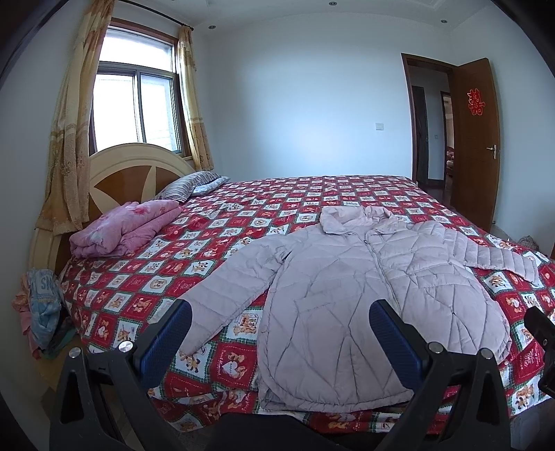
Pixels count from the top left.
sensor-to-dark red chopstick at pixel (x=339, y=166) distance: No dark red chopstick visible
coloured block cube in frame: No
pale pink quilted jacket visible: Yes
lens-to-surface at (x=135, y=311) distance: 0.42 m
